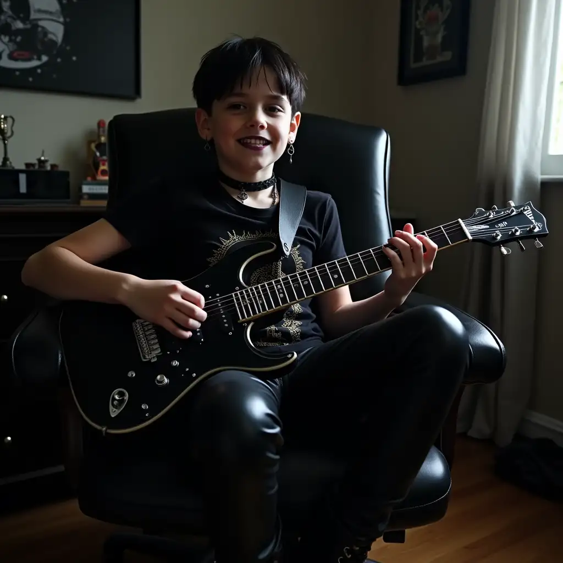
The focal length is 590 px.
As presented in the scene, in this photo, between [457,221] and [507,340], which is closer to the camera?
[457,221]

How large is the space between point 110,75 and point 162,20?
0.90 feet

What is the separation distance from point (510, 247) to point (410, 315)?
1099 mm

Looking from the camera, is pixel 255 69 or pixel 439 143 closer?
pixel 255 69

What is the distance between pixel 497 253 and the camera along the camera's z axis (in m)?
1.76

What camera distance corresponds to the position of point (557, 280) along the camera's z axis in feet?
5.78

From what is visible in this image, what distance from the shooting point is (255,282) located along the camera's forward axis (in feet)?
3.41

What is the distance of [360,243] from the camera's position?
1352 millimetres

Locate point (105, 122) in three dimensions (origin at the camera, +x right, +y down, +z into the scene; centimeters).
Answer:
(-57, -51, 191)

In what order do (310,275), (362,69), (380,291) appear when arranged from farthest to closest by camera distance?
(362,69) > (380,291) > (310,275)

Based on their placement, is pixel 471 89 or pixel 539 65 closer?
pixel 539 65

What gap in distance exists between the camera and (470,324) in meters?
0.97

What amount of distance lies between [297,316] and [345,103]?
1548 mm

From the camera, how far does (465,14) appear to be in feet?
6.40

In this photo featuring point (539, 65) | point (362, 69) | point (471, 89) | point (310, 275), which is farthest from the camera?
point (362, 69)

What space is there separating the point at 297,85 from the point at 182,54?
3.55 feet

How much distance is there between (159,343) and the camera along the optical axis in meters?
0.91

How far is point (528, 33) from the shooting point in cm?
164

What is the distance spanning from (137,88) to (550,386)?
162 cm

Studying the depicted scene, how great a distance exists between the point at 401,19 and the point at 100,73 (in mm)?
1135

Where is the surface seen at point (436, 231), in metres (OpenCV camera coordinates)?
(0.26, -0.09, 1.01)

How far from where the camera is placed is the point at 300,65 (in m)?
2.28

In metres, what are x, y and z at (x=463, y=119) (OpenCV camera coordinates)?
(0.62, -0.55, 2.01)
